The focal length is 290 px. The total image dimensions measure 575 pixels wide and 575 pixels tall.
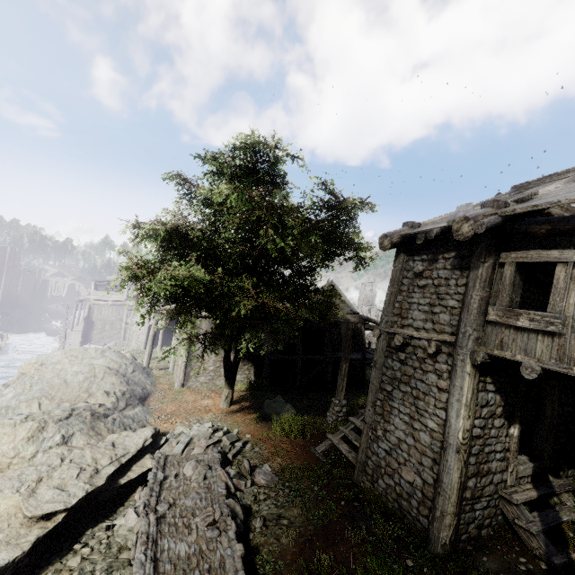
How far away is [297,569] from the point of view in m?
6.03

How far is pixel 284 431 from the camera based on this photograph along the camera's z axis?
496 inches

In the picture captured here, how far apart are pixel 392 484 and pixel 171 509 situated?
5.64 meters

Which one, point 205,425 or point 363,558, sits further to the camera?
point 205,425

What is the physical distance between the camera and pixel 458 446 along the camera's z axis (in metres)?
6.25

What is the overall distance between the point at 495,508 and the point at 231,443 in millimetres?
8450

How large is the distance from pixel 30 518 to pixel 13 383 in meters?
14.0

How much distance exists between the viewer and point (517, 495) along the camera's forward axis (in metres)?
6.62

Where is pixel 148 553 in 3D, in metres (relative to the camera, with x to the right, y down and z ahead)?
(-2.70, 5.17, 5.58)

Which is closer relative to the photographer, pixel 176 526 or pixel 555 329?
pixel 555 329

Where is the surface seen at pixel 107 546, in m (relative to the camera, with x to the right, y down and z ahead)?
(-4.16, 5.99, 6.64)

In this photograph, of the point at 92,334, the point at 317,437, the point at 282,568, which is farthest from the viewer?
the point at 92,334

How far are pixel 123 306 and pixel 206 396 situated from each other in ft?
114

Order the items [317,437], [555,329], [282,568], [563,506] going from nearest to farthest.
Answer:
[555,329] < [282,568] < [563,506] < [317,437]

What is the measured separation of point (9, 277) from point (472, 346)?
265 feet

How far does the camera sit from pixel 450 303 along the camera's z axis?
283 inches

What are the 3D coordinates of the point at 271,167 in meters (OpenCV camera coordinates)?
(-0.63, -4.80, 11.52)

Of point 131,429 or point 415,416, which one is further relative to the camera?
point 131,429

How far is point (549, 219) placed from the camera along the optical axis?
18.5 ft

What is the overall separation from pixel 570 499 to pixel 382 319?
6284 mm

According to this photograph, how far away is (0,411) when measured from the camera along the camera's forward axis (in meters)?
12.5

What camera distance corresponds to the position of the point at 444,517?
6.19 metres

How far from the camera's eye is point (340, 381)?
12.9m
